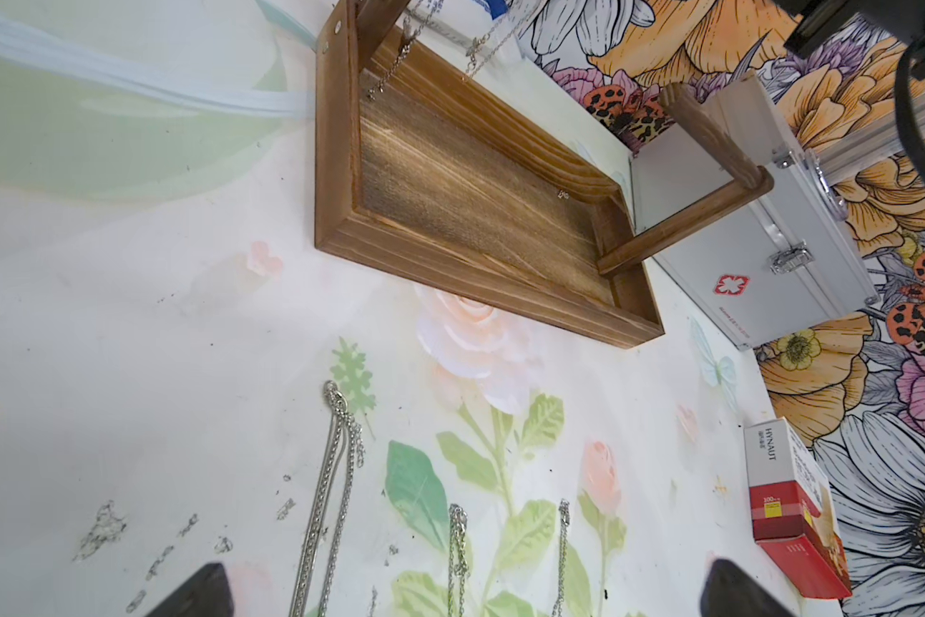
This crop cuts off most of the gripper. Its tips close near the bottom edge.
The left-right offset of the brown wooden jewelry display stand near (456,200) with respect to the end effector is 0.011m left.
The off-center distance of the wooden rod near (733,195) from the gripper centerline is 0.202m right.
